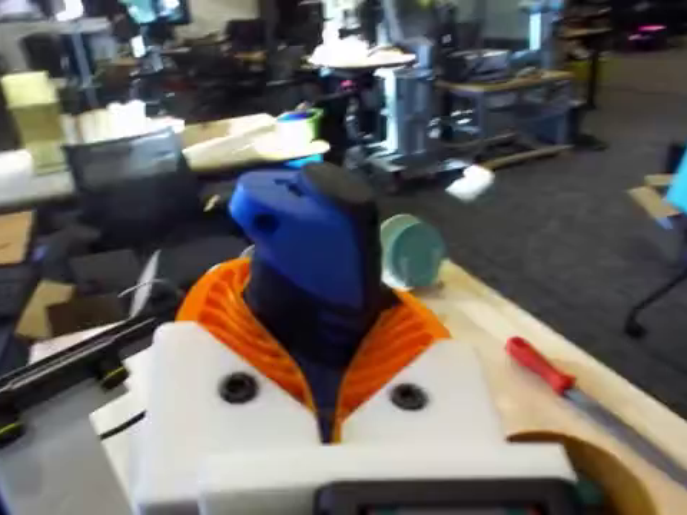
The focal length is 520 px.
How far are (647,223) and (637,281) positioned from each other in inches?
31.26

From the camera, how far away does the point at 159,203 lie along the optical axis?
2.186m

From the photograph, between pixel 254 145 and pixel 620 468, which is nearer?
pixel 620 468

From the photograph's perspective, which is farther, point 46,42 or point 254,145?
point 46,42

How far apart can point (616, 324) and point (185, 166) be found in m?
2.082

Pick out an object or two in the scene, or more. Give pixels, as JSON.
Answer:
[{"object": "blue handle", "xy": [309, 258]}]

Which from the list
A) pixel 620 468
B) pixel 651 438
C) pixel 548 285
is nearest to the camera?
pixel 620 468

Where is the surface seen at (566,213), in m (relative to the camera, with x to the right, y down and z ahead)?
(1.513, -0.300, 3.643)

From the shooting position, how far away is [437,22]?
4408mm

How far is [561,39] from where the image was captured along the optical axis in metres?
5.021

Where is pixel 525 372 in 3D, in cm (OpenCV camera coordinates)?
(25.0, 15.9, 73.6)

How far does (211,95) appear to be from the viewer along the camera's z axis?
4.867m

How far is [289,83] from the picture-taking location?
5.143m

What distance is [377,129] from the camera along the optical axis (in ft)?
16.430

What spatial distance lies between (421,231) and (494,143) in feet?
14.304

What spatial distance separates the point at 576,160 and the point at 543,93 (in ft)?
2.505

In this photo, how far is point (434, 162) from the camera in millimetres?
4497

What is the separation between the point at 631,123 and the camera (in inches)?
225.63
